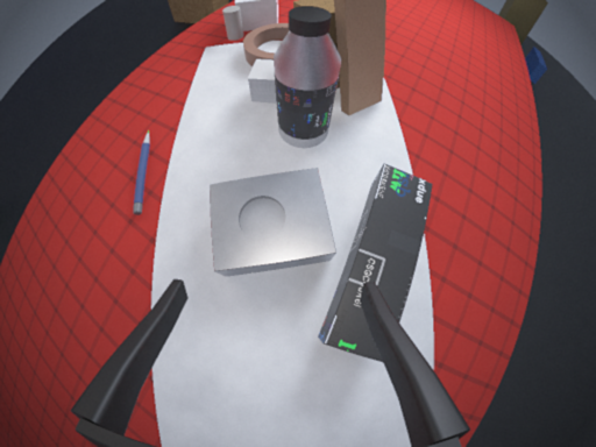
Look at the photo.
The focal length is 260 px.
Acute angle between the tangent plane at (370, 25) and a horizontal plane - 74 deg
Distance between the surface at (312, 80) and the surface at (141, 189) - 19.9 cm
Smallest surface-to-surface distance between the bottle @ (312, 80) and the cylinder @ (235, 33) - 19.5 cm
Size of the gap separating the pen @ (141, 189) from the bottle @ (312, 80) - 15.2 cm
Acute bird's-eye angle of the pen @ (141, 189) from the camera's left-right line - 81 deg
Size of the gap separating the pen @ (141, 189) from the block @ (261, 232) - 8.6 cm
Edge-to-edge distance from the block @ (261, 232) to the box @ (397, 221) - 1.3 cm
